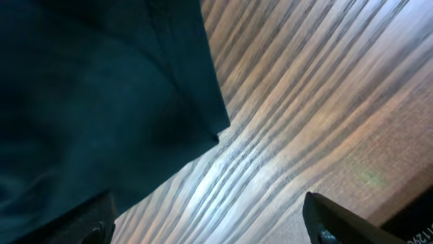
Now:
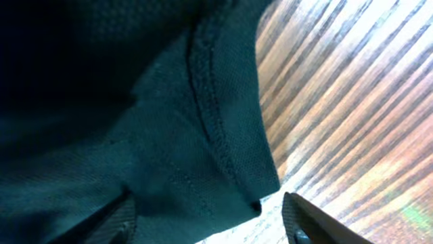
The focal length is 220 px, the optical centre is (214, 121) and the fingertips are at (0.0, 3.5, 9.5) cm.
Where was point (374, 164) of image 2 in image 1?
[311, 116]
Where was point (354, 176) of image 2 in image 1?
[297, 126]
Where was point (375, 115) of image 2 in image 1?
[304, 74]
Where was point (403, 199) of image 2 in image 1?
[341, 150]
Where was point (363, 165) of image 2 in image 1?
[303, 116]
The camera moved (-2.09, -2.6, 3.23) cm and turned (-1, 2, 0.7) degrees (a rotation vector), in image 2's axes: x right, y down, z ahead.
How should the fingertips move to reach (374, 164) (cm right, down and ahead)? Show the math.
Same point in image 1: (311, 116)
Lens distortion: small
Corrected for the turn = (311, 116) rotated by (1, -2, -0.7) degrees = (302, 111)
Disparity in x = 302 - 374 = -72 px
Pixels from centre = 302 - 214 = 88 px
Depth = (focal length × move right - pixels from centre × move ahead) / disparity = (220 × (-2.09) - 88 × 3.23) / (-72) = (-459.8 - 284.24) / (-72) = -744.04 / (-72) = 10.3 cm
Right of the camera = (x - centre x) × depth / focal length = (374 - 214) × 10.3 / 220 = 7.5 cm
Down from the camera = (y - centre y) × depth / focal length = (164 - 121) × 10.3 / 220 = 2.0 cm
Offset = (right, down, depth) - fingertips = (7.5, 2.0, 10.3) - (0.0, 3.5, 9.5) = (7.5, -1.5, 0.8) cm
Is that point where the fingertips would close? no
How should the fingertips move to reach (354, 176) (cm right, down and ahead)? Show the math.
Same point in image 1: (297, 126)
Lens distortion: small
Corrected for the turn = (297, 126) rotated by (1, -2, -0.7) degrees = (288, 121)
Disparity in x = 288 - 354 = -66 px
Pixels from centre = 288 - 214 = 74 px
Depth = (focal length × move right - pixels from centre × move ahead) / disparity = (220 × (-2.09) - 74 × 3.23) / (-66) = (-459.8 - 239.02) / (-66) = -698.82 / (-66) = 10.6 cm
Right of the camera = (x - centre x) × depth / focal length = (354 - 214) × 10.6 / 220 = 6.7 cm
Down from the camera = (y - centre y) × depth / focal length = (176 - 121) × 10.6 / 220 = 2.6 cm
Offset = (right, down, depth) - fingertips = (6.7, 2.6, 10.6) - (0.0, 3.5, 9.5) = (6.7, -0.9, 1.1) cm
Is that point where the fingertips would close? no
